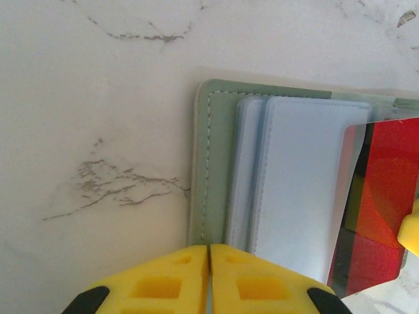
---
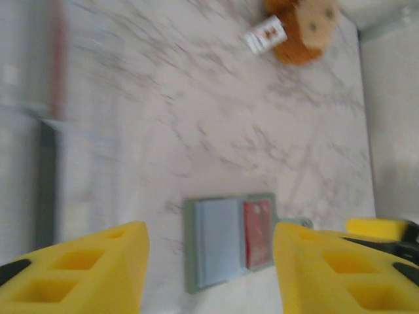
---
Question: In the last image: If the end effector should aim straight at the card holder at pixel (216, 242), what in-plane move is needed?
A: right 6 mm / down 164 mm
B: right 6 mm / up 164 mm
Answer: A

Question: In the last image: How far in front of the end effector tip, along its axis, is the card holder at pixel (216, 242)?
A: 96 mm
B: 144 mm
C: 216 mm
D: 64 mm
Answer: B

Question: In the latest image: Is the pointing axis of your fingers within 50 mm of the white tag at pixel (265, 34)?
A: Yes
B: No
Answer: B

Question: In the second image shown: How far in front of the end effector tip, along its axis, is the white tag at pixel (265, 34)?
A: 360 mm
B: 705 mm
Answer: A

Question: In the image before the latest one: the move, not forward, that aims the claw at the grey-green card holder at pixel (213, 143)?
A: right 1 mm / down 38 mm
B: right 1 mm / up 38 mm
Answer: B

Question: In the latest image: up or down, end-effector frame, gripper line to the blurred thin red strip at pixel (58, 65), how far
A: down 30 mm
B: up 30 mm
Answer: B

